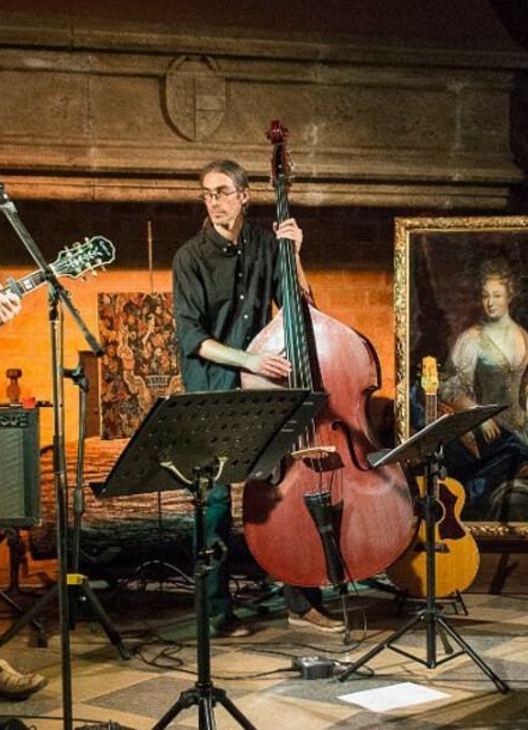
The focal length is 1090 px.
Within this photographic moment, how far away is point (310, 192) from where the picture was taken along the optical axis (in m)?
6.50

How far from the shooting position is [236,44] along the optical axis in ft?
20.6

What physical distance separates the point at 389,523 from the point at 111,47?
3355 mm

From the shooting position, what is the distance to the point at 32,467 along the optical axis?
15.3ft

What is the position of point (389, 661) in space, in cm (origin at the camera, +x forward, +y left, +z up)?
(440, -51, -120)

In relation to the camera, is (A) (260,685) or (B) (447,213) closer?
(A) (260,685)

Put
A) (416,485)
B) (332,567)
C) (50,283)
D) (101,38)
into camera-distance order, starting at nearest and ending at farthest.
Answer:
(50,283)
(332,567)
(416,485)
(101,38)

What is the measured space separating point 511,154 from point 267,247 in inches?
88.8

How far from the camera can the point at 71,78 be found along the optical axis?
6202 mm

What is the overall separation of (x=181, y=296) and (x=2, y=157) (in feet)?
5.78

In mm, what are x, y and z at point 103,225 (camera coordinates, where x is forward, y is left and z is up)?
(6487, 955, 830)

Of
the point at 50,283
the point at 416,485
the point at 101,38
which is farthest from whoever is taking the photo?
the point at 101,38

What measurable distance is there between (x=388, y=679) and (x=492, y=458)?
1.82 meters

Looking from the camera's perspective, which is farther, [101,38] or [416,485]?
[101,38]

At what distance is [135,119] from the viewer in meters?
6.28

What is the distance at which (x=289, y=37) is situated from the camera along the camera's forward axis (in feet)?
20.7

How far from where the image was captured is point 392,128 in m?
6.51

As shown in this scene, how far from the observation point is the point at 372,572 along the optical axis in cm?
437

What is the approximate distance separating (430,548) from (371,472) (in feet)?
1.27

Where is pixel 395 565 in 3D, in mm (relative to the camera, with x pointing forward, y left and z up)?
(5150, -624, -950)

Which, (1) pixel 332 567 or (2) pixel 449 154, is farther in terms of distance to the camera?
(2) pixel 449 154

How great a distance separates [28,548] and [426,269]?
2.80 metres

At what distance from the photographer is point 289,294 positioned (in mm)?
4446
